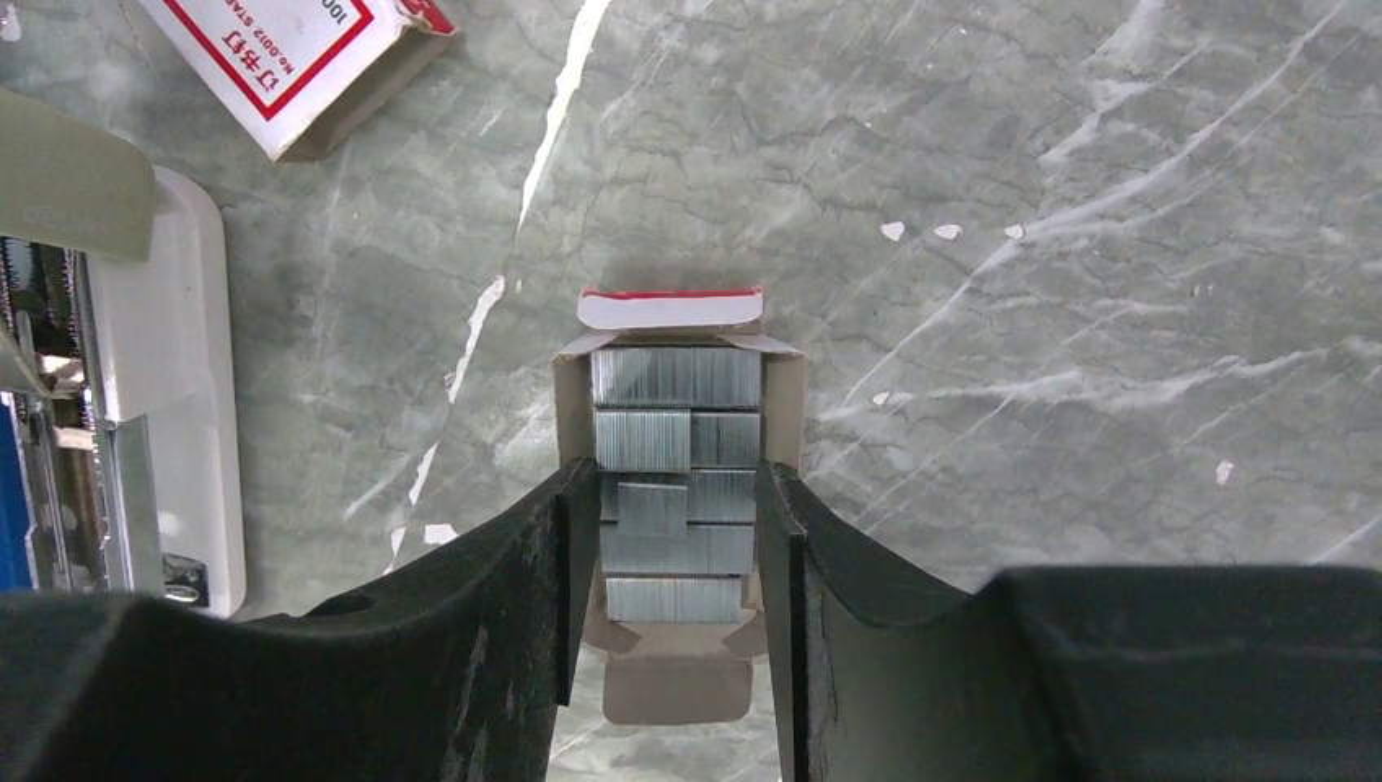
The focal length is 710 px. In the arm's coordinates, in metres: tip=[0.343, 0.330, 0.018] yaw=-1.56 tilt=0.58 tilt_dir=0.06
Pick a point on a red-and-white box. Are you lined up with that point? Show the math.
Red-and-white box: pixel (303, 61)
Where the gripper would land: (676, 476)
Offset right in the image ≈ -0.062 m
Offset up in the image ≈ 0.080 m
Image right, in the arm's axes = (cos(yaw), sin(yaw)) = (cos(-1.56), sin(-1.56)) = (0.011, -1.000)
Image up, in the arm's axes = (-sin(yaw), cos(yaw)) = (1.000, 0.011)
Move = offset right × image right + offset up × image up = -0.062 × (0.011, -1.000) + 0.080 × (1.000, 0.011) = (0.079, 0.063) m
Goal = tip + move = (0.343, 0.330) + (0.079, 0.063) = (0.422, 0.393) m
Distance to move = √(0.079² + 0.063²) = 0.101 m
Lined up (within 0.02 m)? 0.101 ≥ 0.02, so no
